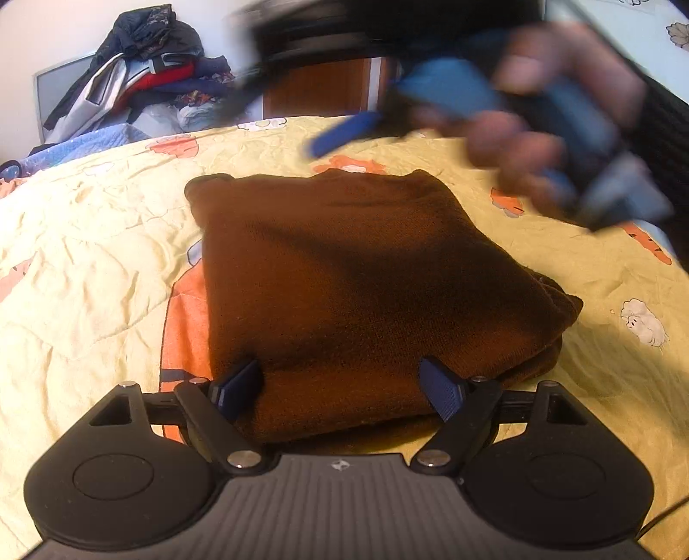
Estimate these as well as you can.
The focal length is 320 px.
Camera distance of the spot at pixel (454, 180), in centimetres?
About 38.6 centimetres
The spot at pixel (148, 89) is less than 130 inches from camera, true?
Yep
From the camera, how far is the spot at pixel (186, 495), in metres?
About 0.046 metres
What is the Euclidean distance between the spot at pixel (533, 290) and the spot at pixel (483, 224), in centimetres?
About 15.6 centimetres
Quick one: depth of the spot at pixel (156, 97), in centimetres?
About 137.8 centimetres
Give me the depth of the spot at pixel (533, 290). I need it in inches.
About 6.4 inches
